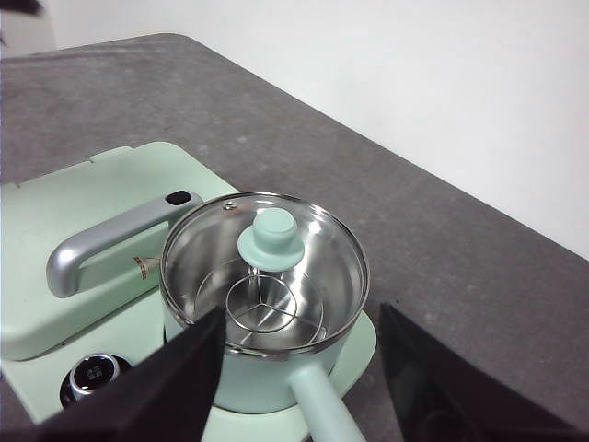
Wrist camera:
Query: Depth to the spot at (170, 254), please.
Result: 12.4 in
Query: Tell me how far into the scene the spot at (230, 237) sits, measured from the camera.
Result: 14.1 in
Query: I want to know how far the spot at (186, 122) is from the camera.
Result: 28.0 in
Query: dist the spot at (522, 234) to the spot at (230, 237)?
Result: 19.2 in
Query: In this photo, does the spot at (73, 139) lie less than 10 in from the point the shot was taken from?
Result: No
Query: How far would I have to move to get from the spot at (186, 122) to the spot at (170, 254) in a straight line?
Result: 17.7 in
Query: Please tell me the depth of the spot at (522, 234) as seen from the camera.
Result: 25.2 in
